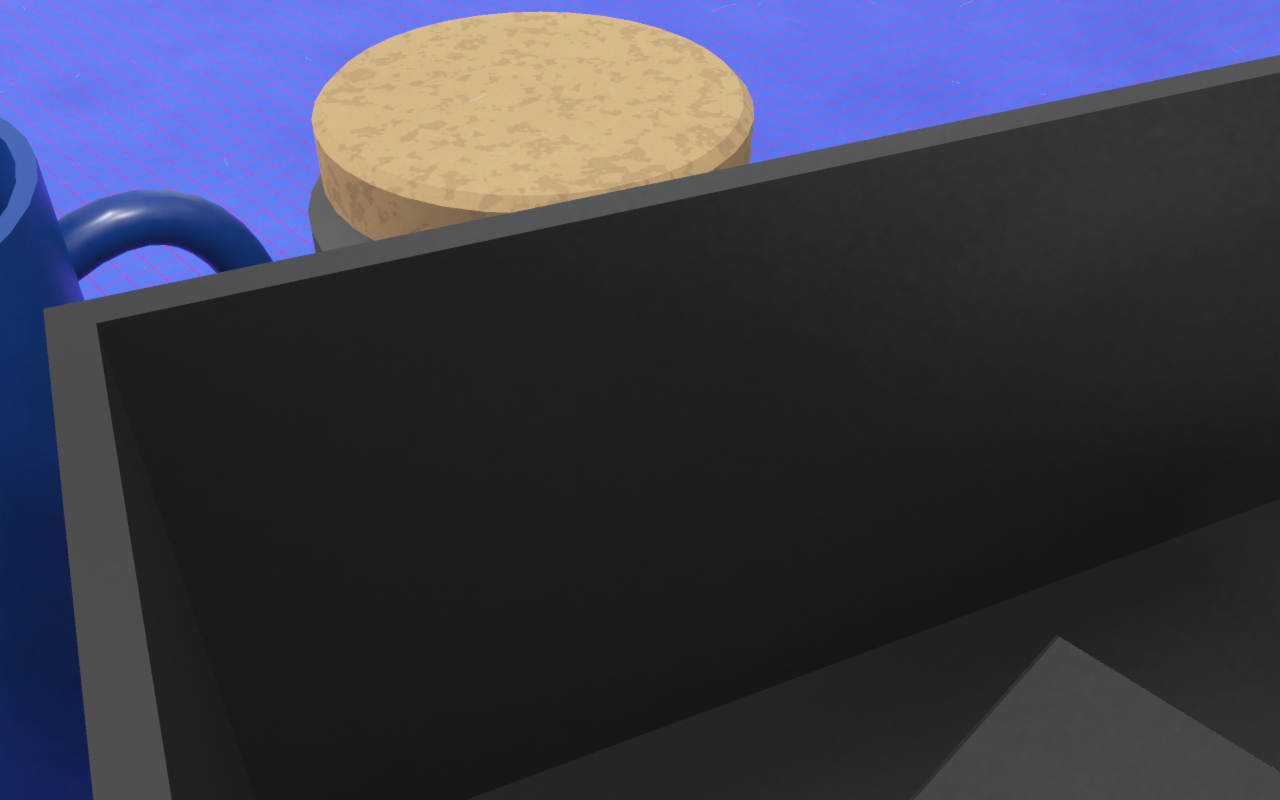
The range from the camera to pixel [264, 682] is 0.178 m.
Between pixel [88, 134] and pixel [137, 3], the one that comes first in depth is pixel [88, 134].
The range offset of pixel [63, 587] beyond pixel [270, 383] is 0.042 m.
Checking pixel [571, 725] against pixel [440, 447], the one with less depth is pixel [440, 447].
